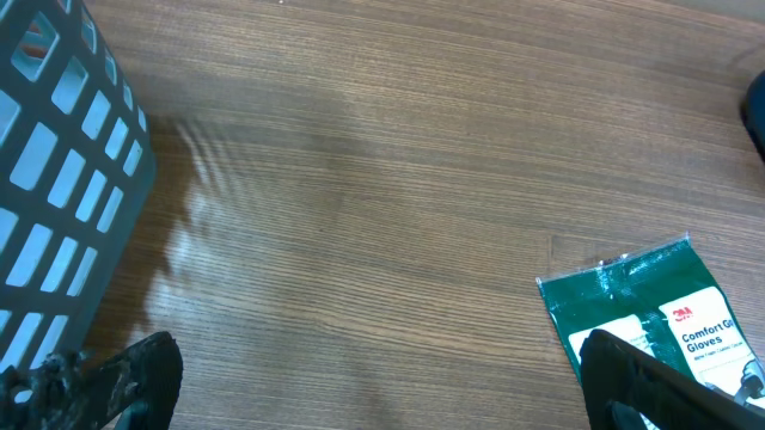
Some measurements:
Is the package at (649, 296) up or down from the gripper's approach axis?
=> down
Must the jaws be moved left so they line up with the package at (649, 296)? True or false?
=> false
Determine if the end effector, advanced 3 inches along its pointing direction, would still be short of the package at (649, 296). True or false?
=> true
